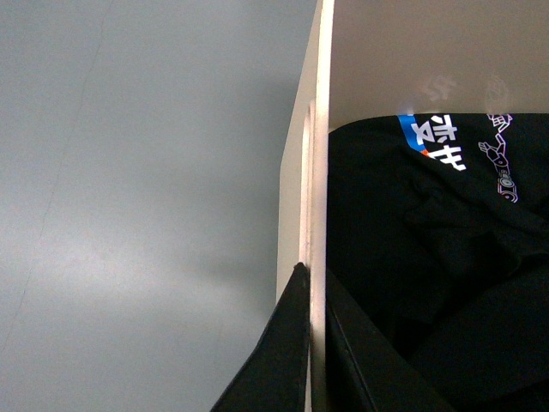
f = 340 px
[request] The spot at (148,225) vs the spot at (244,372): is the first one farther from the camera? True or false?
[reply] True
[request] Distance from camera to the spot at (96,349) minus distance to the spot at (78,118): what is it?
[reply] Approx. -5.5cm
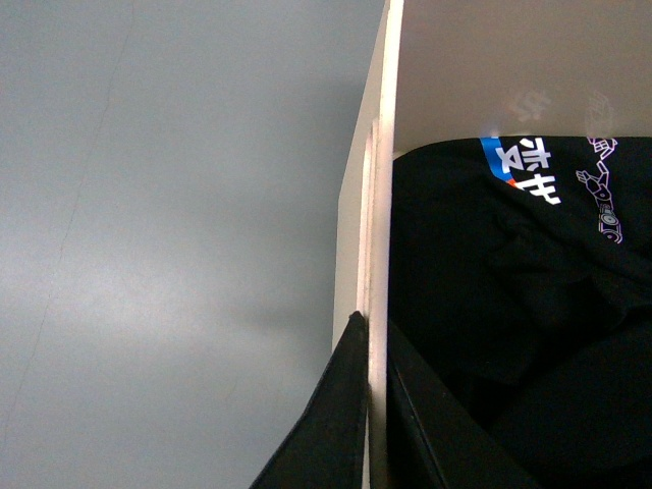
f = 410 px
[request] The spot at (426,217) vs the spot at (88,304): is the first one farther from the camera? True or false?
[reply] False
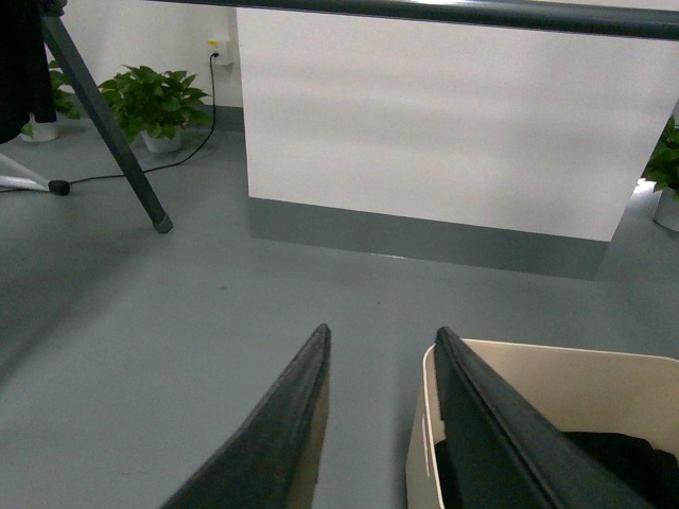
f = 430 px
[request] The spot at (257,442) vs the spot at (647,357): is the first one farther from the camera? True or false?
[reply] False
